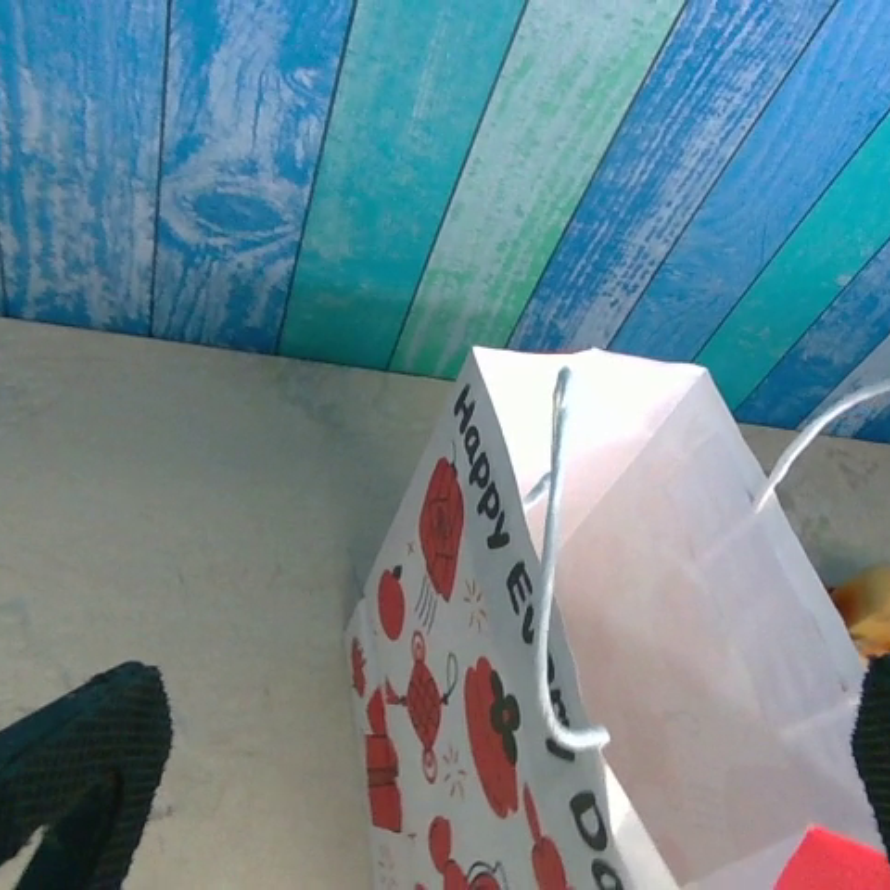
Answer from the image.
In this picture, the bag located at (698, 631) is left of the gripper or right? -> right
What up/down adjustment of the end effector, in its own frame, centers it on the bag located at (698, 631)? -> down 141 mm
